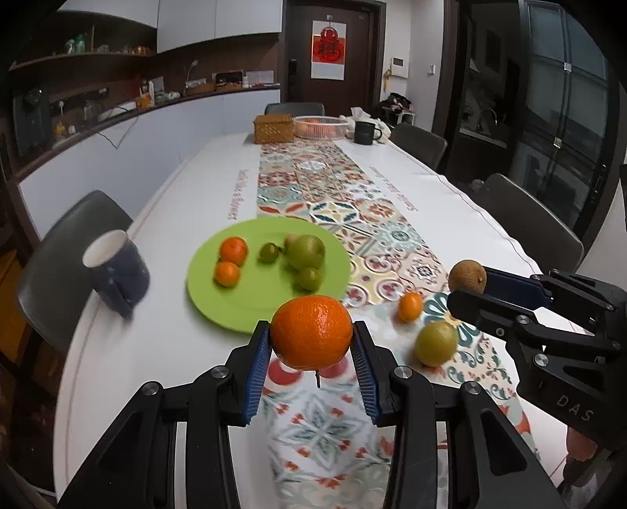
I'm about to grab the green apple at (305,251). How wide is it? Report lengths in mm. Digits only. 48
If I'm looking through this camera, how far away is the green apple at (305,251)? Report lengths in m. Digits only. 0.295
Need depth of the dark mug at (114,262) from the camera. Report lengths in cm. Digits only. 22.2
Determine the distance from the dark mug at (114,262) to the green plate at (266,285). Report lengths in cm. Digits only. 20.3
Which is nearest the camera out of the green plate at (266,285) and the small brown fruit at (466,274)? small brown fruit
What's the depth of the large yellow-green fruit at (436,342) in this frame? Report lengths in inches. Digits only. 8.1
